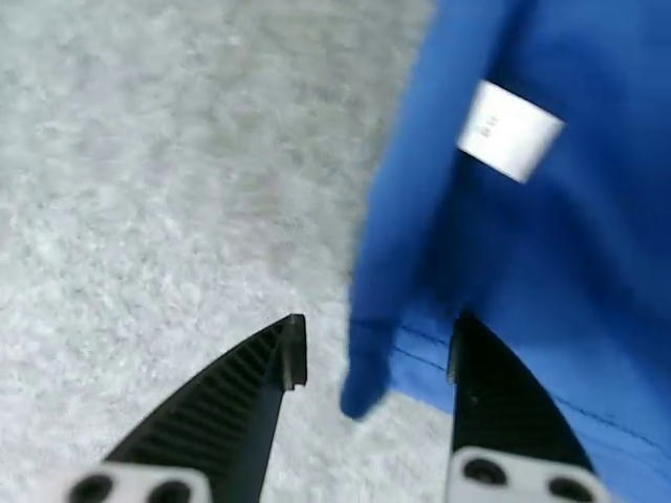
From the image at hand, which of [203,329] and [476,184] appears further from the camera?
[203,329]

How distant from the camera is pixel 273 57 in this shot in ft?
0.405

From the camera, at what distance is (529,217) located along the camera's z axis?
0.369 ft

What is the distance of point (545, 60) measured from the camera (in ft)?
0.341

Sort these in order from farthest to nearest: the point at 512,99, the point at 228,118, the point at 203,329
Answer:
the point at 203,329 > the point at 228,118 > the point at 512,99

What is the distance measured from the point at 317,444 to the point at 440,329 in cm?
6.0

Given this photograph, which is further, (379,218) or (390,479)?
(390,479)

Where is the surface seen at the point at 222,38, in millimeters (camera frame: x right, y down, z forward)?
(-27, -55, 127)

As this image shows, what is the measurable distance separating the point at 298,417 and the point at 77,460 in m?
0.108

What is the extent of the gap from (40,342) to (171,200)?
8.9 cm

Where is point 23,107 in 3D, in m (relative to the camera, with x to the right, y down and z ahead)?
(-0.097, -0.045, 0.155)

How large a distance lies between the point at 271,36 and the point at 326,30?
0.59 inches

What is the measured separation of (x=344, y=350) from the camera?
0.140 metres

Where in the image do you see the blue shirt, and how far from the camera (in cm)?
(524,241), 11.4 cm

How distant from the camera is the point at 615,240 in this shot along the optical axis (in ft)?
0.349

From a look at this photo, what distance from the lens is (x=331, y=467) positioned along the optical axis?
0.153 metres

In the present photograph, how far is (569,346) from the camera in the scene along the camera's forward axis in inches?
4.57

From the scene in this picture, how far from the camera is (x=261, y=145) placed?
0.131 m
